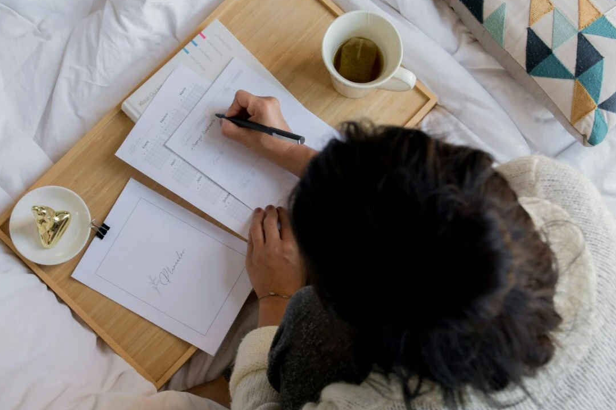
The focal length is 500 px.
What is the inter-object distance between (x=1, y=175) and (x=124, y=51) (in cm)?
28

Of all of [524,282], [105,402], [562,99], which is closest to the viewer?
[524,282]

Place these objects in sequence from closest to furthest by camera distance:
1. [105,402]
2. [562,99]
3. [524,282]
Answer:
[524,282] → [105,402] → [562,99]

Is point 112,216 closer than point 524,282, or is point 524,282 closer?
point 524,282

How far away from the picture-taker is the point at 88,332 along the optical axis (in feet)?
2.48

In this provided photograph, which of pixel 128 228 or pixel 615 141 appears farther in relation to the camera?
pixel 615 141

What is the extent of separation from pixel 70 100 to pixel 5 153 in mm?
131

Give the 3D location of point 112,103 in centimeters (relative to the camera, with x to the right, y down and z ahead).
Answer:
(-32, -17, 82)

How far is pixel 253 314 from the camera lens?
0.85 metres

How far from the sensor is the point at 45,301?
730mm

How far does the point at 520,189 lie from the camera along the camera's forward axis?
1.97ft

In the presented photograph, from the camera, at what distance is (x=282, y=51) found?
804 mm

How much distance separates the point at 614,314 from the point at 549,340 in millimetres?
97

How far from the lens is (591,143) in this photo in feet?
2.77

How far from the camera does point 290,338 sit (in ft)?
1.99

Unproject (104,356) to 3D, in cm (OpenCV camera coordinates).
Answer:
(-31, 23, 76)

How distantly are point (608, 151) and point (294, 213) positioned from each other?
2.43 feet

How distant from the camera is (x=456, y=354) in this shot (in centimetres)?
39

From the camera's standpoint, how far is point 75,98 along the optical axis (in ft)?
2.65

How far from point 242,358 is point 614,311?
43 centimetres

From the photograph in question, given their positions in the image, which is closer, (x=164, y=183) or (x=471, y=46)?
(x=164, y=183)

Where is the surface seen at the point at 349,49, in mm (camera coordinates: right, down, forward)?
(62, -234, 754)

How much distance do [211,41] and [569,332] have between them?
63 cm
